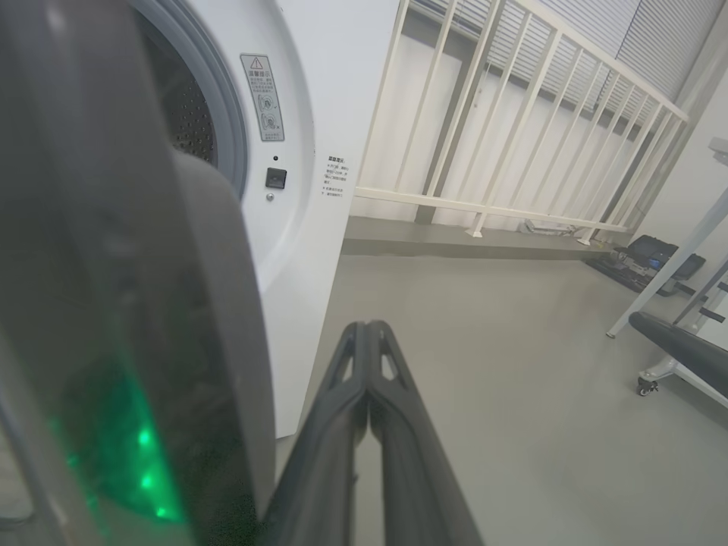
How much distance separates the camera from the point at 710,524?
0.691m

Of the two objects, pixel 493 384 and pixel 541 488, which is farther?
pixel 493 384

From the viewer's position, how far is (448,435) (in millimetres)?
758

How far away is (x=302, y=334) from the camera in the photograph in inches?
20.94

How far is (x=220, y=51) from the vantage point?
1.071ft

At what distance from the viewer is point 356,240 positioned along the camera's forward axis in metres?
1.440

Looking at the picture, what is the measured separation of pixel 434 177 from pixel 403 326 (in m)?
0.665

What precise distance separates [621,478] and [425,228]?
1.140m

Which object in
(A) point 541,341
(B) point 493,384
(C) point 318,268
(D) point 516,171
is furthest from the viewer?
(D) point 516,171

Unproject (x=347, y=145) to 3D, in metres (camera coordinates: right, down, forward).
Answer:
(-0.018, -0.140, 0.413)

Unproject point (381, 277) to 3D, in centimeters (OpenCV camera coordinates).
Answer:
(6.3, 1.6, 133.0)

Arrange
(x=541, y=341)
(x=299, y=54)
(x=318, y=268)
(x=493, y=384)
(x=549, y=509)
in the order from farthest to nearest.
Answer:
(x=541, y=341) > (x=493, y=384) > (x=549, y=509) > (x=318, y=268) > (x=299, y=54)

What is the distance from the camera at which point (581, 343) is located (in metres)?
1.232

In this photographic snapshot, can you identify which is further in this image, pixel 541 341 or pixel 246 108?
pixel 541 341

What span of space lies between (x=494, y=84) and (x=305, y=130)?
3.809 feet

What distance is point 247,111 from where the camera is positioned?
1.189 feet

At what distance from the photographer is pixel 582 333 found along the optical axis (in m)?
1.296

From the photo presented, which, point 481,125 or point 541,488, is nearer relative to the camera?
point 541,488

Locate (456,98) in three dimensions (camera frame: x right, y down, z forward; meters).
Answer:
(0.323, -0.608, 1.289)

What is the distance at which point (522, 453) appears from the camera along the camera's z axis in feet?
2.486

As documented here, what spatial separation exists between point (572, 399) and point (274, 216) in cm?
91.5

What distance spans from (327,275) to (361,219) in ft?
3.689

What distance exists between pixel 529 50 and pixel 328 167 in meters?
1.244
